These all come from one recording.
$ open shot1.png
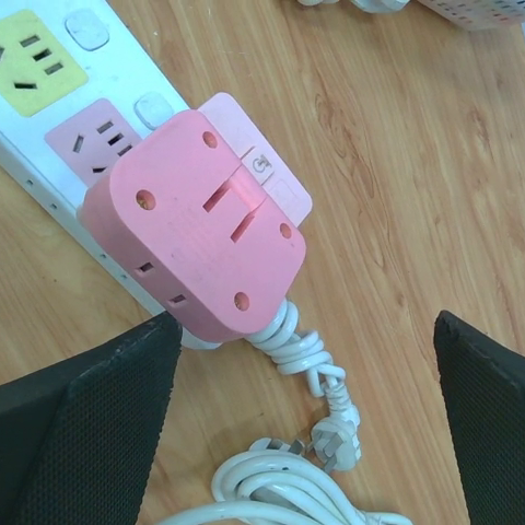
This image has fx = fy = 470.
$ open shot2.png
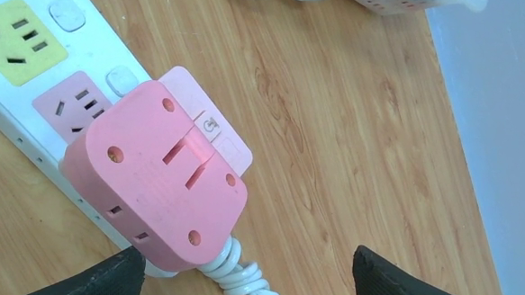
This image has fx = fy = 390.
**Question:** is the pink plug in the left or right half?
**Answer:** Left

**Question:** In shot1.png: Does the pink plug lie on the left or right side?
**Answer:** Left

